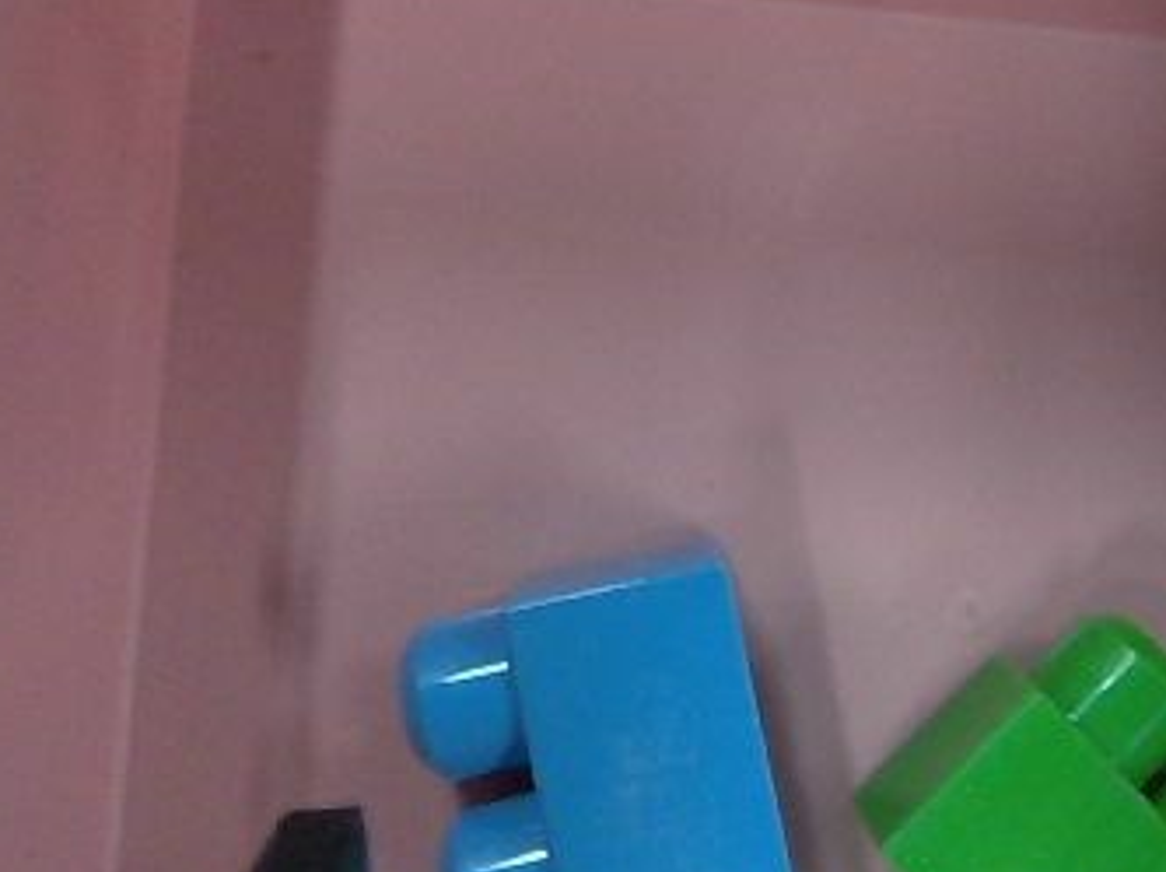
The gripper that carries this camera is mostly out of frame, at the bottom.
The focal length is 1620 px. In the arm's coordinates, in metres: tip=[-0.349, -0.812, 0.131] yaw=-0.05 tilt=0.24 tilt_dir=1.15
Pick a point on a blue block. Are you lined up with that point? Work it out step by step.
Blue block: pixel (639, 863)
Where the gripper would land: (761, 646)
Gap right in the image ≈ -0.023 m
Gap up in the image ≈ -0.030 m
Image right, in the arm's axes = (cos(yaw), sin(yaw)) = (cos(-0.05), sin(-0.05)) = (0.999, -0.050)
Image up, in the arm's axes = (-sin(yaw), cos(yaw)) = (0.050, 0.999)
Move = gap right × image right + gap up × image up = -0.023 × (0.999, -0.050) + (-0.030) × (0.050, 0.999) = (-0.024, -0.029) m
Goal = tip + move = (-0.349, -0.812) + (-0.024, -0.029) = (-0.373, -0.841) m
Distance to move = √((-0.024)² + (-0.029)²) = 0.038 m
Lined up (within 0.02 m)? 0.038 ≥ 0.02, so no
